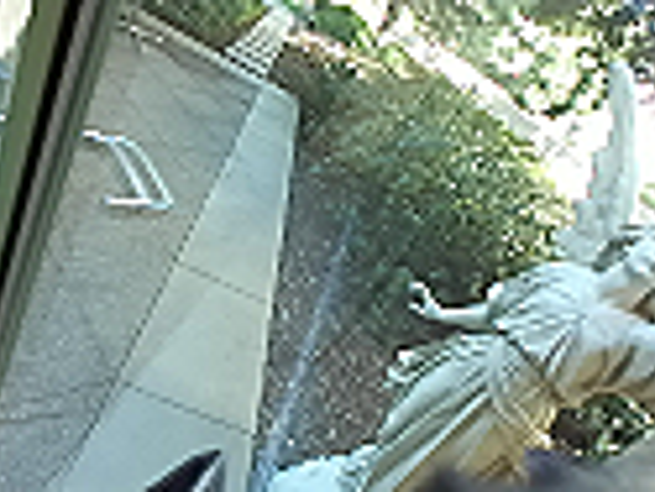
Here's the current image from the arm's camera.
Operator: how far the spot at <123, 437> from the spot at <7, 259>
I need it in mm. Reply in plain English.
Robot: Between the spot at <123, 437> and the spot at <7, 259>, the distance is 995 mm.
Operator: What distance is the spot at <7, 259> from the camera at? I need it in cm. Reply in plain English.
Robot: From where the picture was taken, the spot at <7, 259> is about 46.3 cm away.
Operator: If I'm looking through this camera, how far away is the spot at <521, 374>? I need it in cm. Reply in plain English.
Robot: Looking through the camera, the spot at <521, 374> is about 92.3 cm away.
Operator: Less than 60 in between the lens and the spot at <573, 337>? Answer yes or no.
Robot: yes
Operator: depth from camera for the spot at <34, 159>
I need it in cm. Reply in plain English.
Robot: Looking through the camera, the spot at <34, 159> is about 40.9 cm away.
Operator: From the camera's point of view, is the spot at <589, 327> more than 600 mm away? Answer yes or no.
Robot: yes
